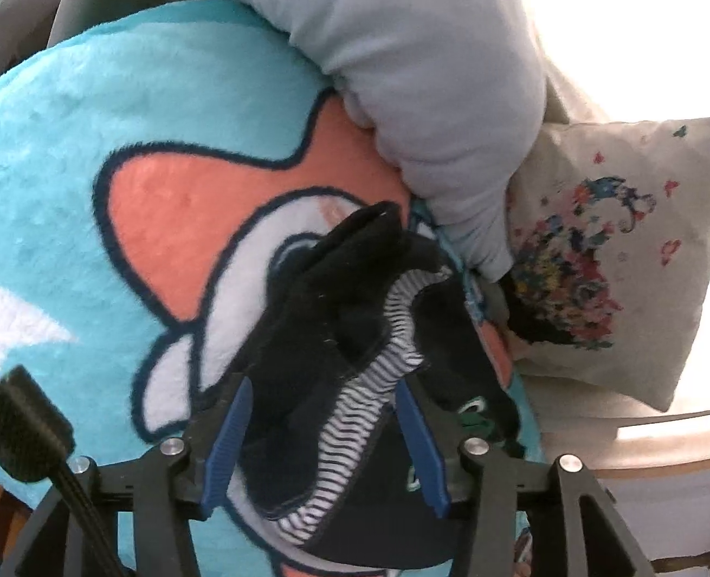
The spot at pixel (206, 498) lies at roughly 5.8 cm from the camera.
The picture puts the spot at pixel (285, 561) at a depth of 16.5 cm.
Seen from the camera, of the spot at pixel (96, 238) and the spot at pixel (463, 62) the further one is the spot at pixel (463, 62).
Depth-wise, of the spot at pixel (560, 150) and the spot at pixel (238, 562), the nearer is the spot at pixel (238, 562).
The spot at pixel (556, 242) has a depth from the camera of 27.1 cm.
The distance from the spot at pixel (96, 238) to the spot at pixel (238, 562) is 20.3 cm.
